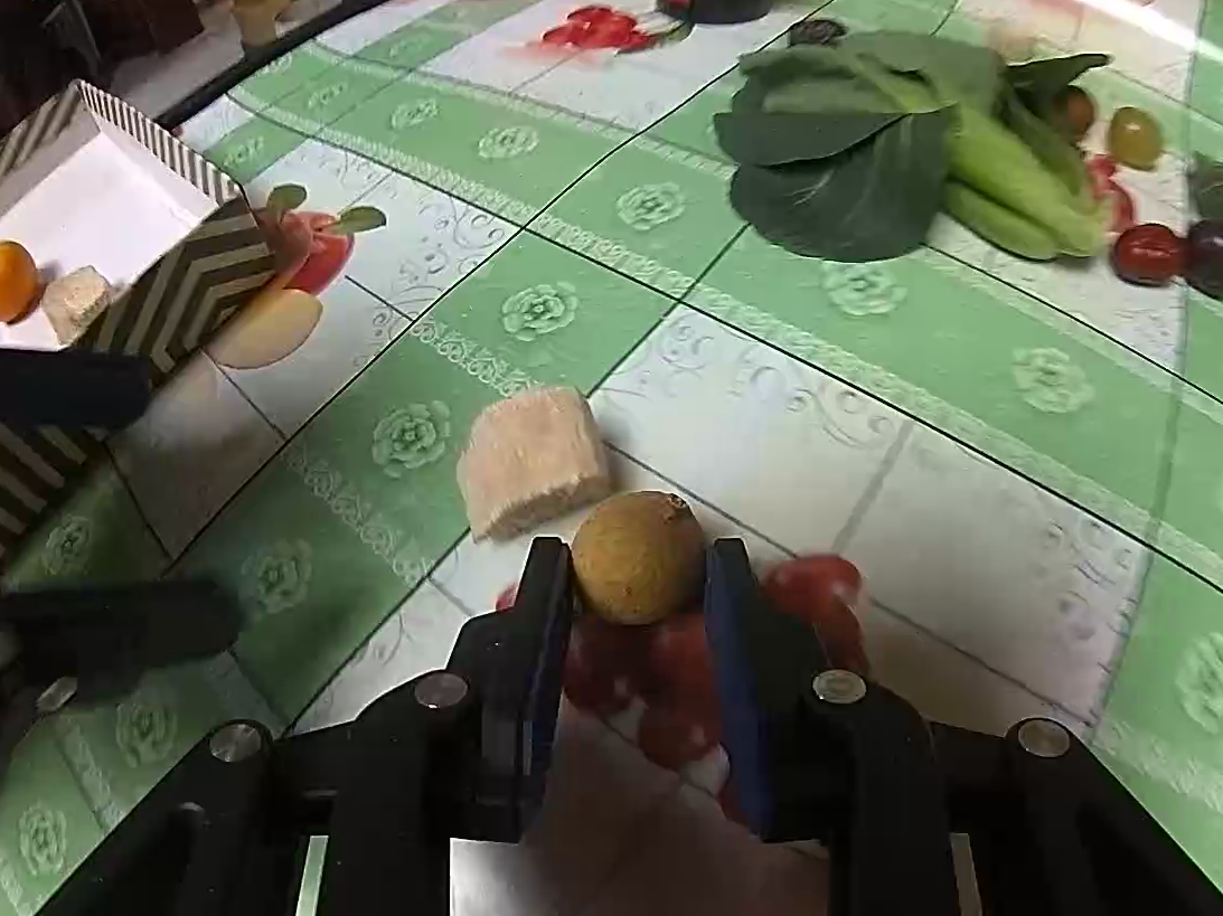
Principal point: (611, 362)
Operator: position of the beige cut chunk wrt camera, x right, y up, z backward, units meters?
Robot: [-0.019, -0.015, -0.127]
